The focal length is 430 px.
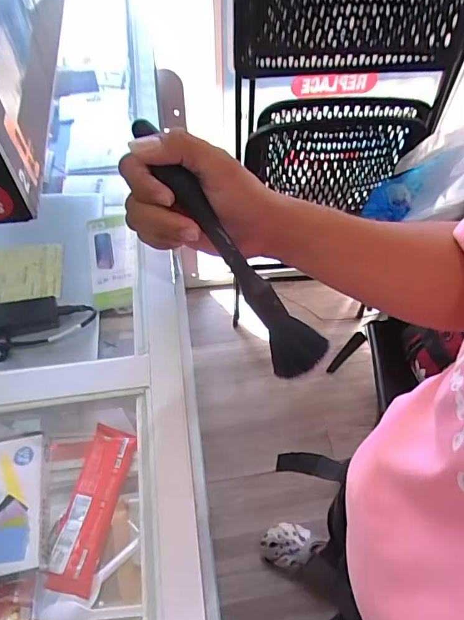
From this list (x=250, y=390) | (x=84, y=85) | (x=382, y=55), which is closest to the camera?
(x=84, y=85)

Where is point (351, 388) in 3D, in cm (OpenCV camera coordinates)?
(42.1, 27.4, 152.9)

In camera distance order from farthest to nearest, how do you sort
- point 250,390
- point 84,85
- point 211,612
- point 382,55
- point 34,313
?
point 250,390, point 211,612, point 382,55, point 84,85, point 34,313

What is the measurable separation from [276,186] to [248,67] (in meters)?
0.368

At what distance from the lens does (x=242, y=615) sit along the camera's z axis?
3.725ft

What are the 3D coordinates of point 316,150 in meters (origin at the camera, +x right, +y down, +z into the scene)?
(0.215, -0.408, 1.102)

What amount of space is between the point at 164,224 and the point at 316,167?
0.957 meters

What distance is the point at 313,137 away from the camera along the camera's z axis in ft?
3.463

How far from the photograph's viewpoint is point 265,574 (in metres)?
1.192

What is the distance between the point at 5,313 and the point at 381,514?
50.6 cm

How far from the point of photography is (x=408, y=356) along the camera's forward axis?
1.050 m

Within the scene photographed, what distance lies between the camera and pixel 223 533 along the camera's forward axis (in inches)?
48.17

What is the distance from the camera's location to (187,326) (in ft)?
5.004

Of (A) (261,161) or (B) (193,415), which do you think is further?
(B) (193,415)

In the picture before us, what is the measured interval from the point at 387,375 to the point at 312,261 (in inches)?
31.56

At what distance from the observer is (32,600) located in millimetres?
462

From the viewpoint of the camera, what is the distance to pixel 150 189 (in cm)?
29.8

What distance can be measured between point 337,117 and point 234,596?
124.9 centimetres

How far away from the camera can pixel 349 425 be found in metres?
1.418

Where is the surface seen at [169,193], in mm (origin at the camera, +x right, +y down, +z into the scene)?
(-43, -81, 301)

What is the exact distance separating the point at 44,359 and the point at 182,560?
1.268 ft

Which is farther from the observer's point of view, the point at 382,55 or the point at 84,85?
the point at 382,55

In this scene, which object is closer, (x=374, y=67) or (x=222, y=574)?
(x=374, y=67)
